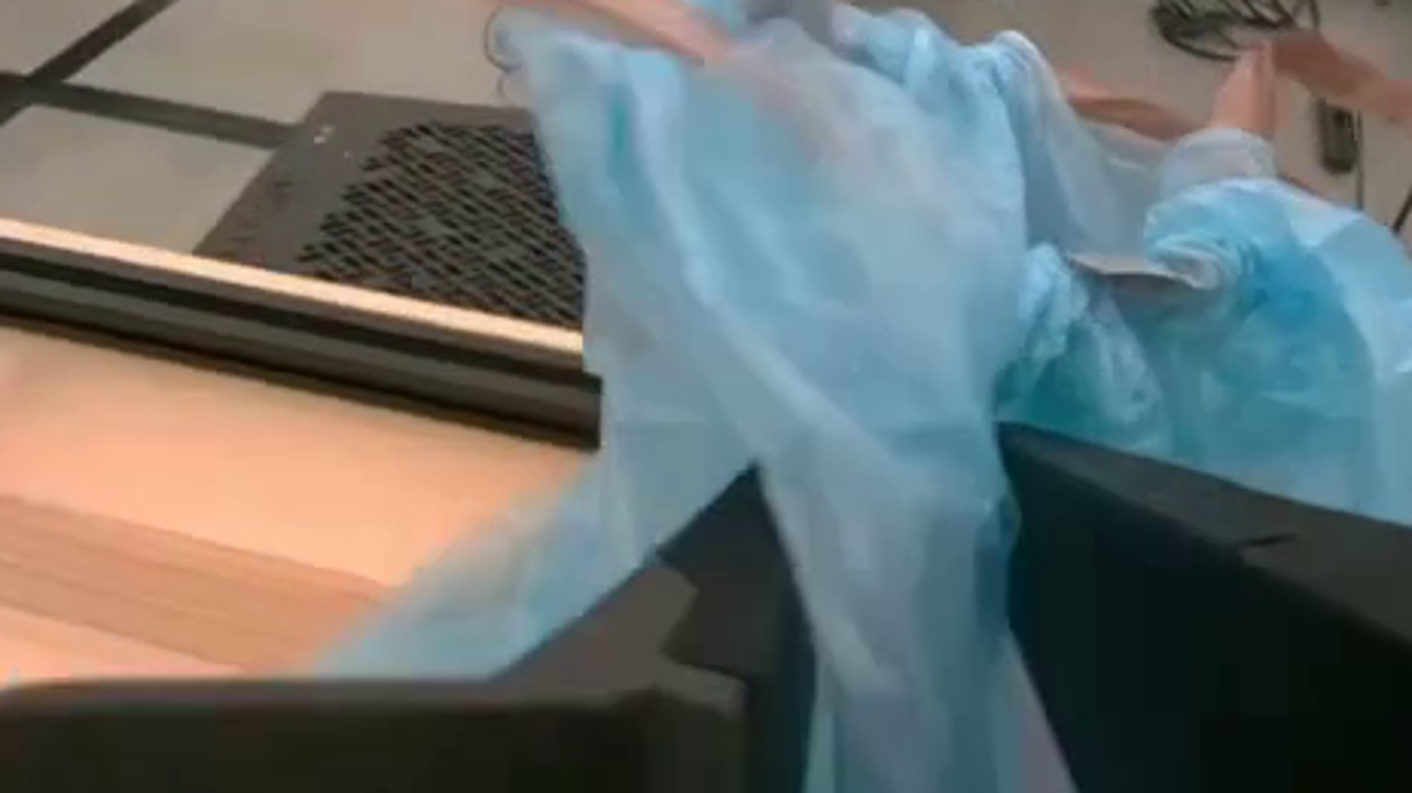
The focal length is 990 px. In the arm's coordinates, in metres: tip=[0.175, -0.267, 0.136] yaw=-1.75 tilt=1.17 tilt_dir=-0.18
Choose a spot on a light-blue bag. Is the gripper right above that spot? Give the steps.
Light-blue bag: pixel (901, 269)
Going straight down, the gripper lands at: (900, 459)
Error right in the picture ≈ -0.002 m
Error up in the picture ≈ 0.004 m
Picture right, in the arm's axes = (cos(yaw), sin(yaw)) = (cos(-1.75), sin(-1.75)) = (-0.178, -0.984)
Picture up, in the arm's axes = (-sin(yaw), cos(yaw)) = (0.984, -0.178)
Move = error right × picture right + error up × picture up = -0.002 × (-0.178, -0.984) + 0.004 × (0.984, -0.178) = (0.004, 0.001) m
New position = tip + move = (0.175, -0.267) + (0.004, 0.001) = (0.179, -0.266) m
Distance to move = √(0.004² + 0.001²) = 0.004 m
Lined up (within 0.02 m)? 0.004 < 0.02, so yes
